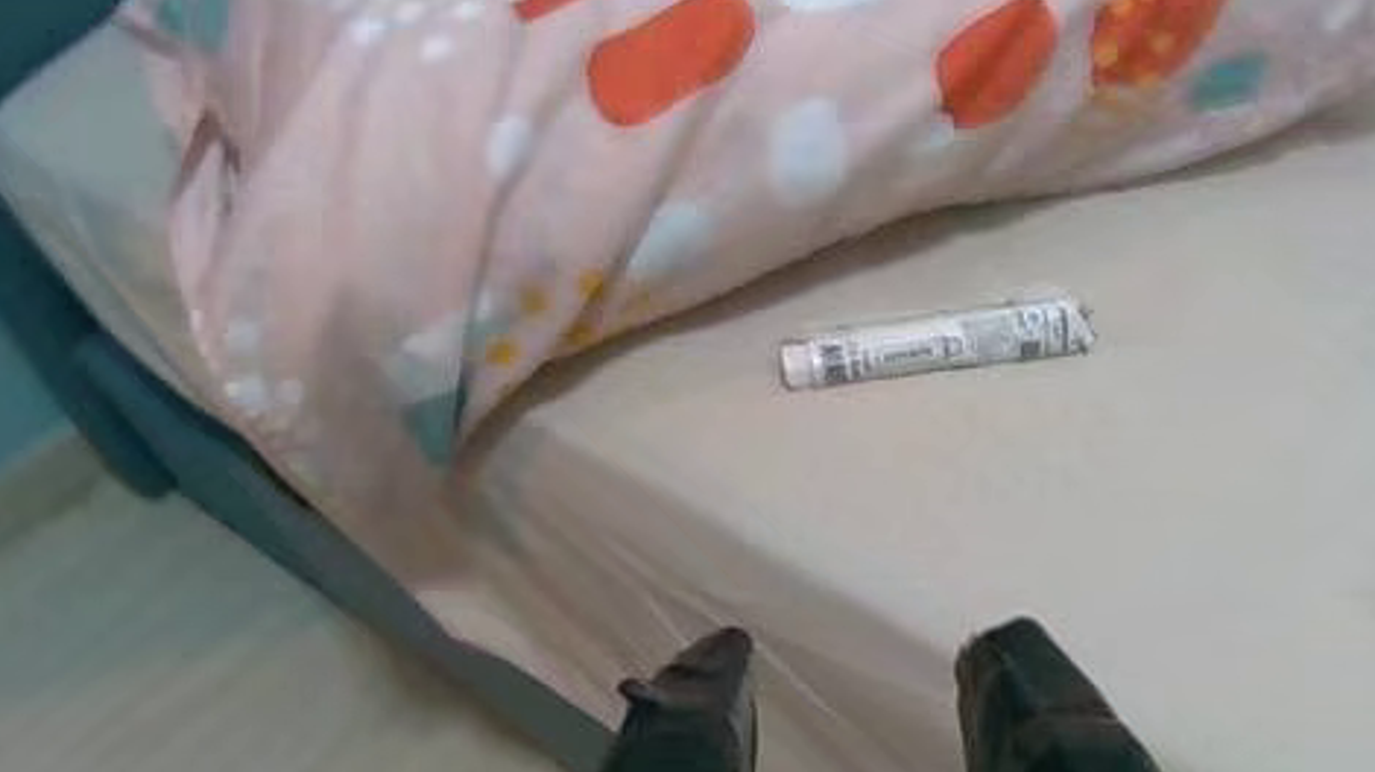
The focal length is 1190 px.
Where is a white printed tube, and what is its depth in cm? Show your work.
Pixel: (1040, 326)
Edges: (783, 361), (1091, 320)
Size in pixels = √((1091 − 783)² + (361 − 320)²) = 311 px
Actual size ≈ 13.7 cm
Depth = focal length × actual size ÷ size in pixels = 1190 × 13.7 ÷ 311 = 52.4 cm
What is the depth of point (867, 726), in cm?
48.1
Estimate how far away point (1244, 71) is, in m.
0.548
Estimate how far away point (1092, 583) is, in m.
0.448
